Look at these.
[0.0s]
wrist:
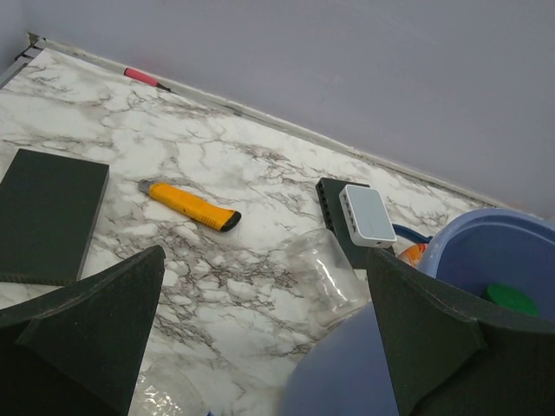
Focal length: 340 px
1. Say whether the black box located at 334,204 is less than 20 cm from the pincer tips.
No
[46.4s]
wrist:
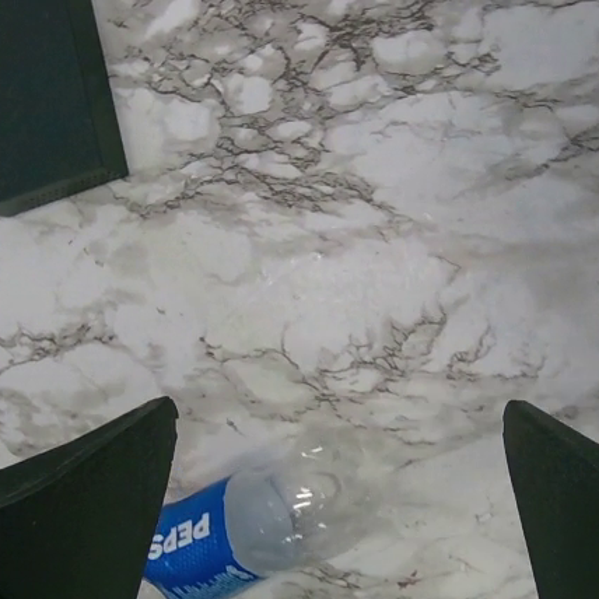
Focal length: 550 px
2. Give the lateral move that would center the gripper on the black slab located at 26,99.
For the black slab located at 26,99: 19.6 cm to the left.
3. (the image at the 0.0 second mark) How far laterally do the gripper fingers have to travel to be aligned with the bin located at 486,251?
Looks like 17.2 cm to the right.
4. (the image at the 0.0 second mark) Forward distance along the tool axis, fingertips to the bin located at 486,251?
Estimated 6.7 cm.
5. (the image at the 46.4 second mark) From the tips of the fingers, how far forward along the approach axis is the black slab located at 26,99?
Roughly 24.0 cm.
